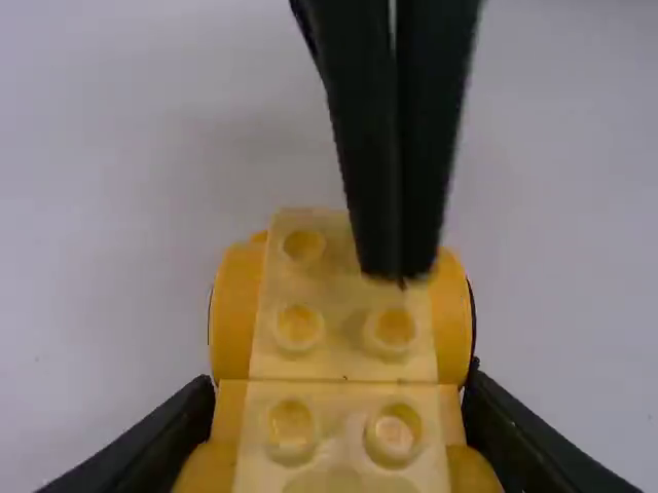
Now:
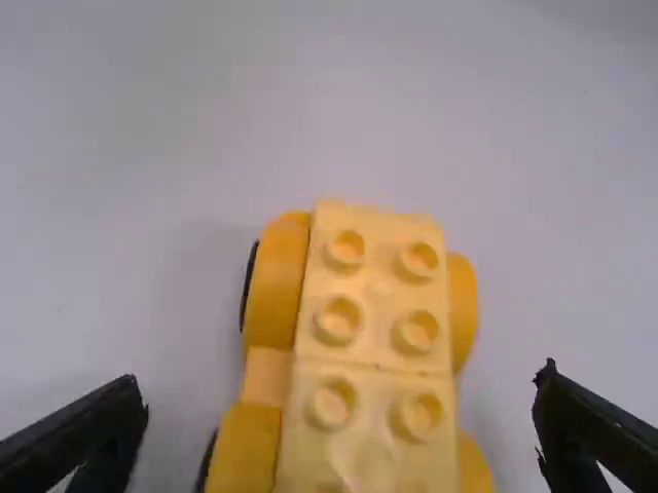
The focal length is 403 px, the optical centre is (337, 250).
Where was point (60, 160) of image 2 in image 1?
[33, 209]
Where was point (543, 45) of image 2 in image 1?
[524, 25]
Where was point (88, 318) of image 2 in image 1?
[58, 363]
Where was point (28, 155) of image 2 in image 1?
[2, 209]
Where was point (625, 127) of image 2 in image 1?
[627, 90]
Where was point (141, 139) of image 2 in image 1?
[112, 177]
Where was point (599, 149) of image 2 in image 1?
[600, 116]
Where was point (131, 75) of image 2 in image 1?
[103, 119]
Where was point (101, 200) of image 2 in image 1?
[72, 242]
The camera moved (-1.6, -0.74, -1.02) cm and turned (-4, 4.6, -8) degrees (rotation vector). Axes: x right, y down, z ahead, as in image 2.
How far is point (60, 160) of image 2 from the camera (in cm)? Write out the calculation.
Same point in image 1: (33, 209)
Lens distortion: small
Without the rotation = (33, 209) rotated by (4, -4.6, 8) degrees = (-14, 129)
Disparity in x = -14 - 60 = -74 px
Pixels from centre = -14 - 337 = -351 px
Depth = (focal length * move right - pixels from centre * move ahead) / disparity = (403 * (-1.6) - (-351) * (-1.02)) / (-74) = (-644.8 - 358.02) / (-74) = -1002.82 / (-74) = 13.6 cm
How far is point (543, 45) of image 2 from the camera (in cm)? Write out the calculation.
Same point in image 1: (524, 25)
Lens distortion: small
Without the rotation = (524, 25) rotated by (4, -4.6, 8) degrees = (524, 22)
Disparity in y = 22 - 45 = -23 px
Pixels from centre = 22 - 250 = -228 px
Depth = (focal length * move down - pixels from centre * move ahead) / disparity = (403 * (-0.74) - (-228) * (-1.02)) / (-23) = (-298.22 - 232.56) / (-23) = -530.78 / (-23) = 23.1 cm
